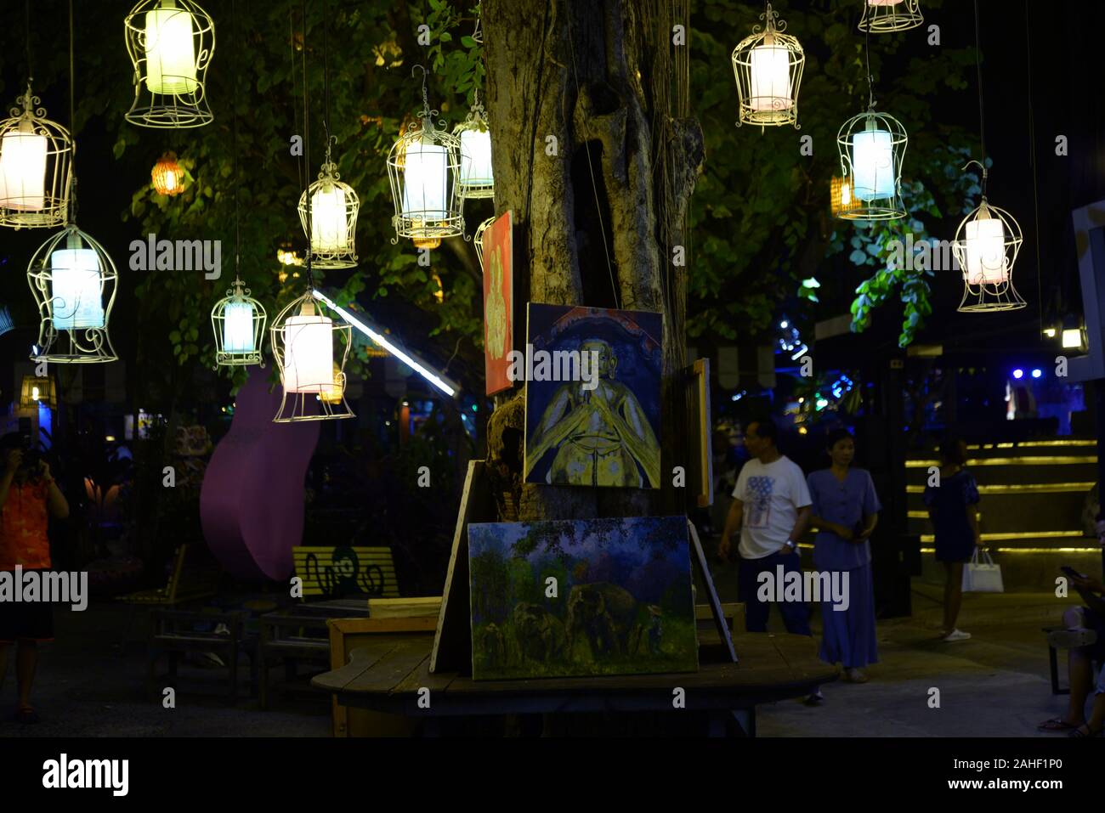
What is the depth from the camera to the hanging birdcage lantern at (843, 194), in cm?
1008.6
